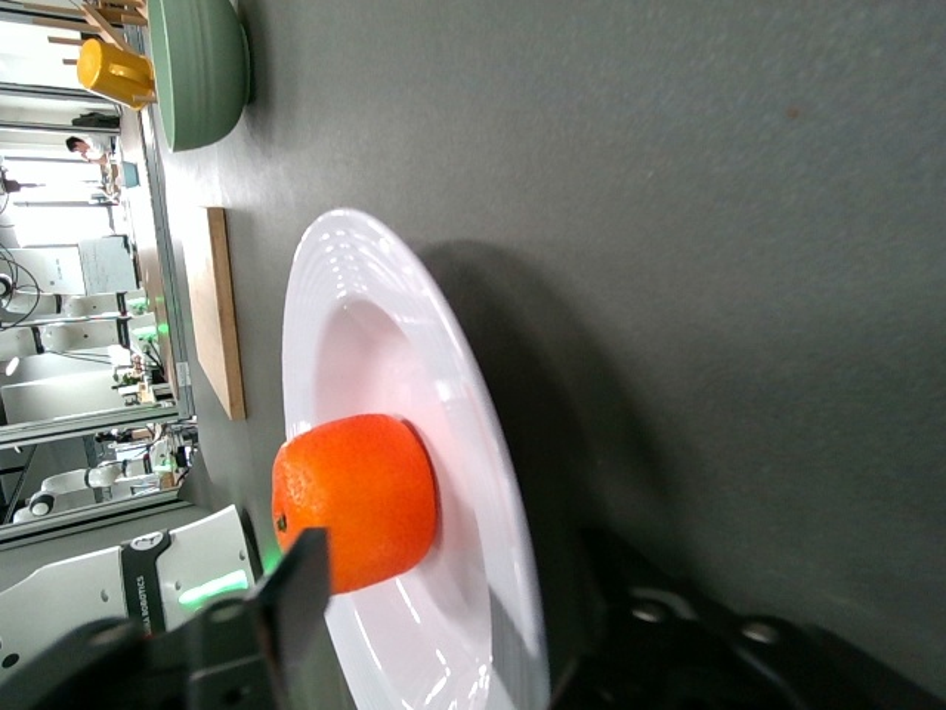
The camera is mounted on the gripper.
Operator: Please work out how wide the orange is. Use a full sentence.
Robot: To grasp the orange, the gripper must open about 6.2 centimeters.
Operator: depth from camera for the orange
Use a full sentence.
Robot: The camera is separated from the orange by 20.3 centimeters.
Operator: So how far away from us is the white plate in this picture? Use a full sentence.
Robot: The white plate appears at a camera distance of 21.3 centimeters.
